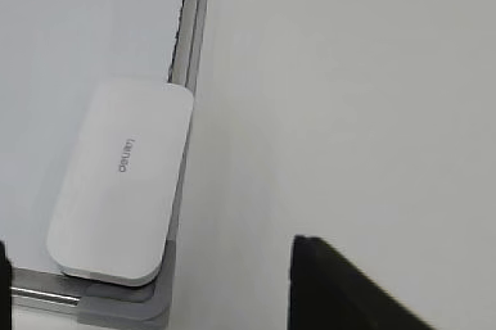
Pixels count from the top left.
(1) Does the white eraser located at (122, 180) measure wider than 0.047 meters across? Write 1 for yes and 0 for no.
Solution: 1
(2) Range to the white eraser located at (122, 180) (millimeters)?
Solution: 343 millimeters.
